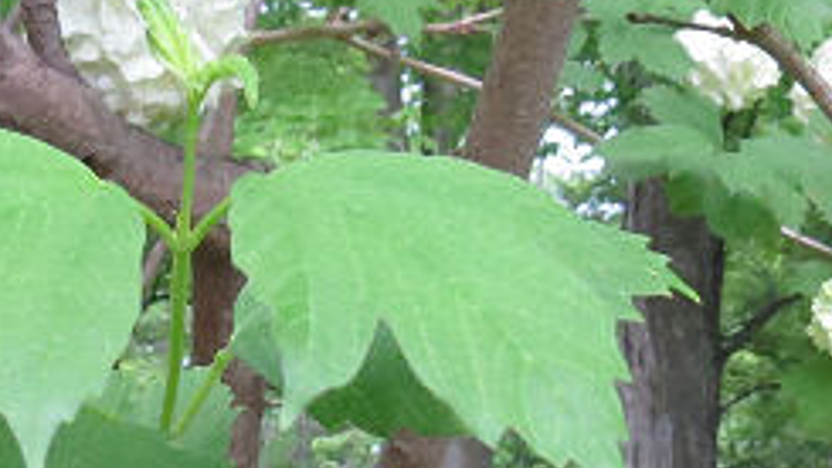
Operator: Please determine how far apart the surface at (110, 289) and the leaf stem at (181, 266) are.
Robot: It's about 5.6 centimetres.
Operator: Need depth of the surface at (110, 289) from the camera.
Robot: Roughly 59.5 centimetres.
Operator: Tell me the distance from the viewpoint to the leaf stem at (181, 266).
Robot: Roughly 64.8 centimetres from the viewpoint.
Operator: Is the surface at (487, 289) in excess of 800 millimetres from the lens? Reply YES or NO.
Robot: NO
